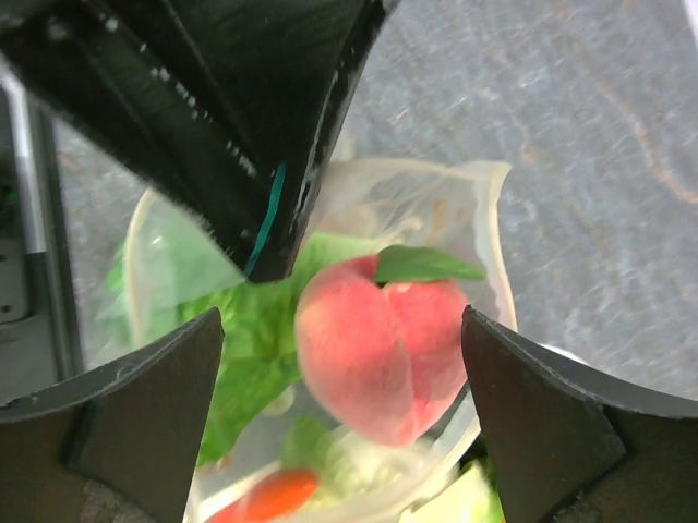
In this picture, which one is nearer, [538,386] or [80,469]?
[80,469]

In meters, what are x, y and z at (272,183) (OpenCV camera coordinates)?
(-0.017, -0.017, 0.094)

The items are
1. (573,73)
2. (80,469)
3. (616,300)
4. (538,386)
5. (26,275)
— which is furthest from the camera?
(573,73)

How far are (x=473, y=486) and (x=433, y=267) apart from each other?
0.14m

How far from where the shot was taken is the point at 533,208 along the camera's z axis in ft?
1.41

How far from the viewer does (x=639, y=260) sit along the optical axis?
445 millimetres

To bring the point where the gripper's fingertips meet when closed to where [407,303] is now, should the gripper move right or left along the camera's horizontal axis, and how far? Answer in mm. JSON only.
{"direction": "right", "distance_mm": 23}

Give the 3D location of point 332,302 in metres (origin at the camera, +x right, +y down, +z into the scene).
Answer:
(-0.005, 0.014, 0.154)

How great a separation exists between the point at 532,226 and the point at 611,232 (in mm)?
92

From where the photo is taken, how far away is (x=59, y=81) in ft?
0.25

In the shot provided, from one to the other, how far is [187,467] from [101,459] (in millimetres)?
45

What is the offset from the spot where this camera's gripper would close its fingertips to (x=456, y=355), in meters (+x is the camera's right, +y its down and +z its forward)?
(0.041, 0.013, 0.004)

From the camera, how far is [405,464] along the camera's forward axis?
0.23 meters

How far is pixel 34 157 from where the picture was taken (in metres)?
0.35

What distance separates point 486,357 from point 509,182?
0.35 m

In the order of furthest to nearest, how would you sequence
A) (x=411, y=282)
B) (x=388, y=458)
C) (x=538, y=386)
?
1. (x=388, y=458)
2. (x=411, y=282)
3. (x=538, y=386)

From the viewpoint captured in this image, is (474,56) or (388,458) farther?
(474,56)

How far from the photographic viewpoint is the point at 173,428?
10.7 cm

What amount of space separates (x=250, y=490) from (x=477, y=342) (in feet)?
0.60

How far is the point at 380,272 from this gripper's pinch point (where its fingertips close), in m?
0.03

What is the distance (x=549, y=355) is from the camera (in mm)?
100

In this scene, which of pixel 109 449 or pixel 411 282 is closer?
pixel 109 449

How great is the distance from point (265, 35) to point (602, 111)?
0.51 m

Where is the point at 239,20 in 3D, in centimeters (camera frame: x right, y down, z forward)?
(-1.8, -4.1, 7.1)

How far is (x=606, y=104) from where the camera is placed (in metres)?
0.47

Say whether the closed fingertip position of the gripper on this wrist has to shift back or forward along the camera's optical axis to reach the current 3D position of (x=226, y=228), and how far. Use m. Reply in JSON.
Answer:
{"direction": "back", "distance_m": 0.042}

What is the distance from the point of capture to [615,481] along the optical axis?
6.5 centimetres
